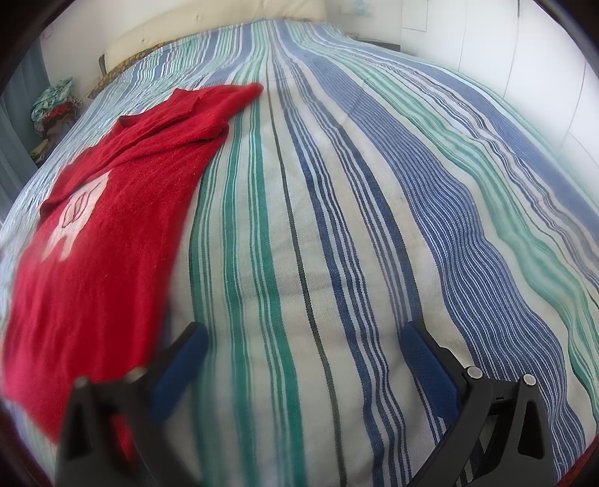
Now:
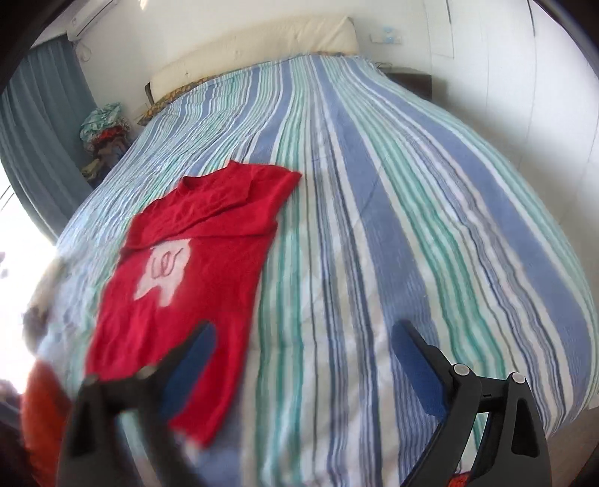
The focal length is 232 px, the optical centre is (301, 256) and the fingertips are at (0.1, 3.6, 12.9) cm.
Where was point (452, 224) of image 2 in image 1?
[466, 137]
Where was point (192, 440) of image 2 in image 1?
out of view
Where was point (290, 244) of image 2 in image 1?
[248, 144]
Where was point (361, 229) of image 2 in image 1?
[354, 125]
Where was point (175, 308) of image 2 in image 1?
[73, 257]
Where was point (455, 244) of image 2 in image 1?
[481, 153]
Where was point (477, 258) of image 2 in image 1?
[506, 173]
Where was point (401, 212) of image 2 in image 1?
[402, 118]
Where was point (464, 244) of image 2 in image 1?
[489, 155]
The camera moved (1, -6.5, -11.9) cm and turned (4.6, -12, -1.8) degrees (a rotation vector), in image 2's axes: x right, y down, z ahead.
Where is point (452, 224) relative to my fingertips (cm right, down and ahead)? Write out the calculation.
In image 1: (466, 137)
Lens distortion: too large to triangulate
Depth by eye ~ 25.8 cm
Right of the camera ~ 19.9 cm
Down from the camera ~ -4.3 cm
From the fingertips = (right, down, depth) - fingertips = (19.9, -4.3, 25.8) - (0.1, 3.6, 12.9) = (19.8, -7.9, 12.9) cm
Would the fingertips close on that exact spot? no
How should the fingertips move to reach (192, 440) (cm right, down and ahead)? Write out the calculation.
In image 1: out of view, so can't triangulate
Depth by eye ~ 16.5 cm
Right of the camera ~ -11.6 cm
Down from the camera ~ 19.5 cm
From the fingertips = (right, down, depth) - fingertips = (-11.6, 19.5, 16.5) - (0.1, 3.6, 12.9) = (-11.7, 15.9, 3.6) cm
Would the fingertips close on that exact spot? no
